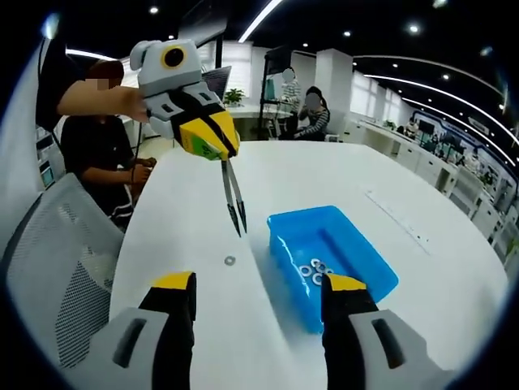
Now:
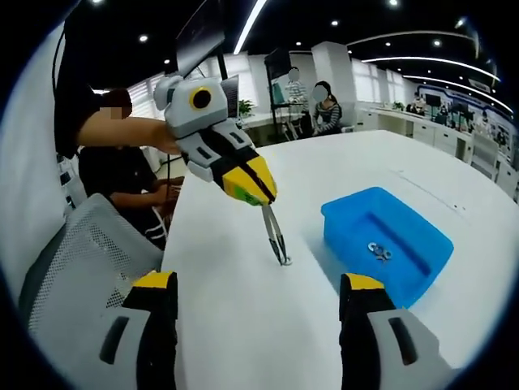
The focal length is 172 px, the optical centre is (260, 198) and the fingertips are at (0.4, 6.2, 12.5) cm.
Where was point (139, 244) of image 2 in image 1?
[104, 225]
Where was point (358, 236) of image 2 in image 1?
[303, 251]
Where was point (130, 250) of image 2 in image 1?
[96, 230]
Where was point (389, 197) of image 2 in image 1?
[342, 218]
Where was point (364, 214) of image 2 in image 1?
[316, 230]
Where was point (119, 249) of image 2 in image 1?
[86, 227]
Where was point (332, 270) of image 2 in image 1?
[270, 280]
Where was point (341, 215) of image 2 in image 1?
[289, 229]
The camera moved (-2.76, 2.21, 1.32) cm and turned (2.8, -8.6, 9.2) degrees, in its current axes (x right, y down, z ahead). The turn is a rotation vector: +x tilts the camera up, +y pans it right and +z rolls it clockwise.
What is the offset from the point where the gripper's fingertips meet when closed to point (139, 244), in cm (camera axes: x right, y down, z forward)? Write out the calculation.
In image 1: (104, 225)
Lens distortion: too large to triangulate
Depth by eye ≈ 22.2 cm
Right of the camera ≈ -19.8 cm
Down from the camera ≈ 7.5 cm
From the fingertips = (right, down, depth) - fingertips = (-19.8, 7.5, 22.2) - (0.4, 6.2, 12.5) = (-20.2, 1.3, 9.7) cm
Between the fingers? no
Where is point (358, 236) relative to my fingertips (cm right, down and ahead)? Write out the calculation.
In image 1: (303, 251)
Lens distortion: too large to triangulate
Depth by eye ≈ 21.9 cm
Right of the camera ≈ 14.4 cm
Down from the camera ≈ 5.7 cm
From the fingertips = (right, down, depth) - fingertips = (14.4, 5.7, 21.9) - (0.4, 6.2, 12.5) = (14.0, -0.5, 9.4) cm
Between the fingers? no
